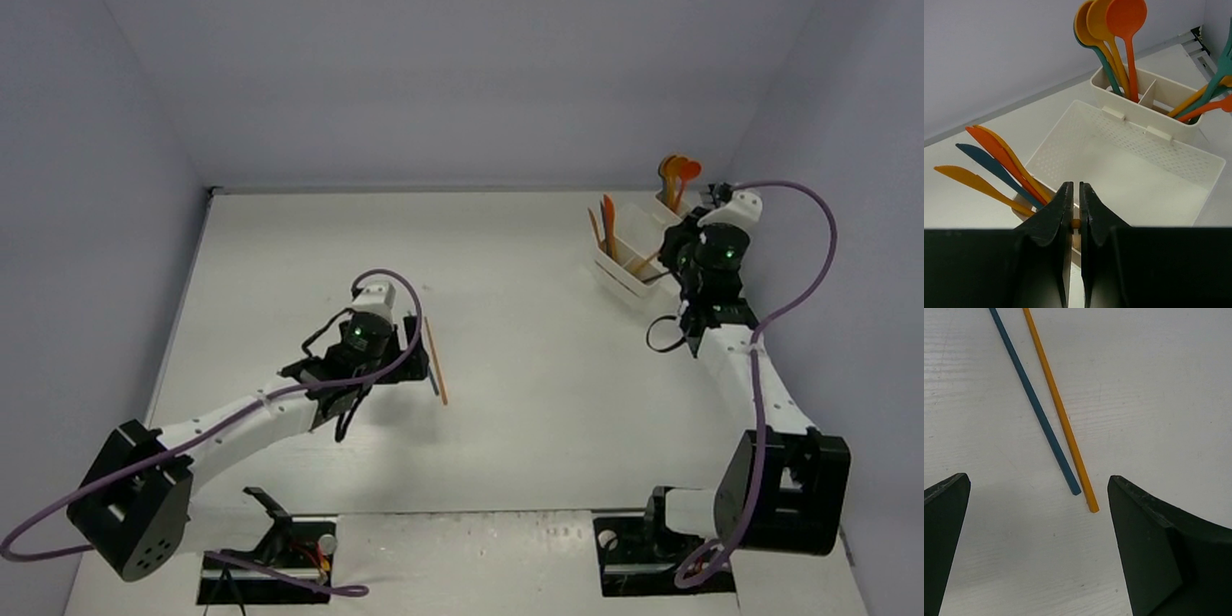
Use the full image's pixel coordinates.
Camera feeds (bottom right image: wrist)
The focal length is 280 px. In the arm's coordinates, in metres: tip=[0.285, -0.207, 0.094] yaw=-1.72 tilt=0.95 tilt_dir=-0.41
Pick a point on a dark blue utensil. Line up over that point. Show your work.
Dark blue utensil: at (1026, 387)
Going straight down, the gripper lands at: (1009, 472)
Gap right in the image ≈ 0.013 m
Gap up in the image ≈ 0.068 m
Image right, in the arm's axes = (cos(yaw), sin(yaw)) = (cos(-1.72), sin(-1.72)) = (-0.149, -0.989)
Image up, in the arm's axes = (-sin(yaw), cos(yaw)) = (0.989, -0.149)
Move = gap right * image right + gap up * image up = 0.013 * (-0.149, -0.989) + 0.068 * (0.989, -0.149) = (0.065, -0.023) m
Target = tip + move = (0.285, -0.207) + (0.065, -0.023) = (0.350, -0.230) m
Length of the move = sqrt(0.065^2 + (-0.023)^2) = 0.069 m
Lined up to begin with (within 0.02 m)? 0.069 >= 0.02, so no
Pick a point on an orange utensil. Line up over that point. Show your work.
Orange utensil: at (1055, 401)
Going straight down, the gripper lands at: (1009, 472)
Gap right in the image ≈ 0.037 m
Gap up in the image ≈ 0.057 m
Image right, in the arm's axes = (cos(yaw), sin(yaw)) = (cos(-1.72), sin(-1.72)) = (-0.149, -0.989)
Image up, in the arm's axes = (-sin(yaw), cos(yaw)) = (0.989, -0.149)
Move = gap right * image right + gap up * image up = 0.037 * (-0.149, -0.989) + 0.057 * (0.989, -0.149) = (0.051, -0.045) m
Target = tip + move = (0.285, -0.207) + (0.051, -0.045) = (0.336, -0.252) m
Length of the move = sqrt(0.051^2 + (-0.045)^2) = 0.068 m
Lined up to begin with (within 0.02 m)? 0.068 >= 0.02, so no
